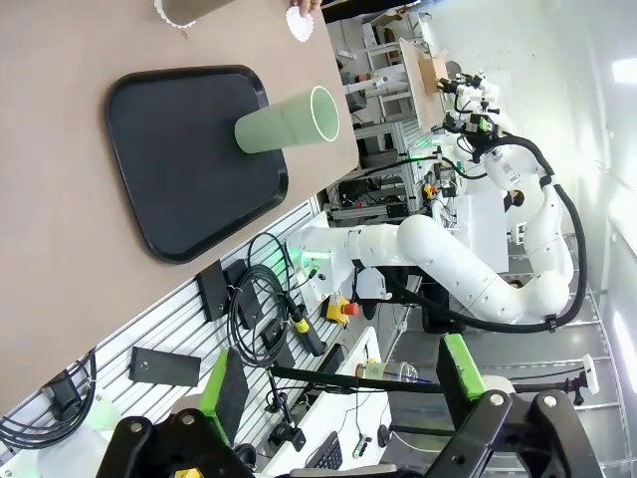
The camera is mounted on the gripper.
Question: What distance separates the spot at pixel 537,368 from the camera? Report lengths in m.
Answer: 3.012

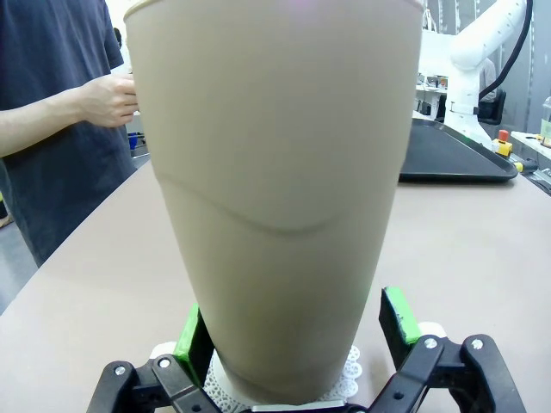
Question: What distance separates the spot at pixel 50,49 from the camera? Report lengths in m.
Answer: 0.376

